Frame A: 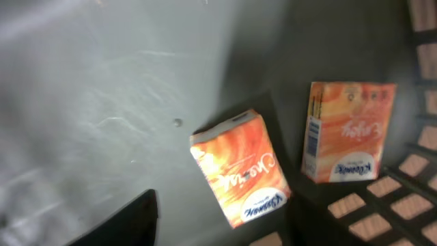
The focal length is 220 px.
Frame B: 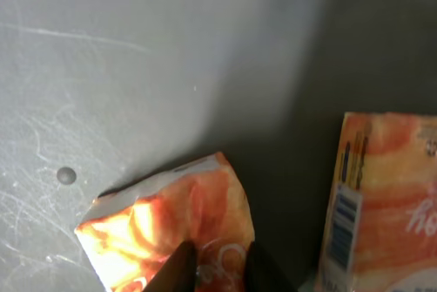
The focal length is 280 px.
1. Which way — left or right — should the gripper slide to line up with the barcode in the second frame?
right
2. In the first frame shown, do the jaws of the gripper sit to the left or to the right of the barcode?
left
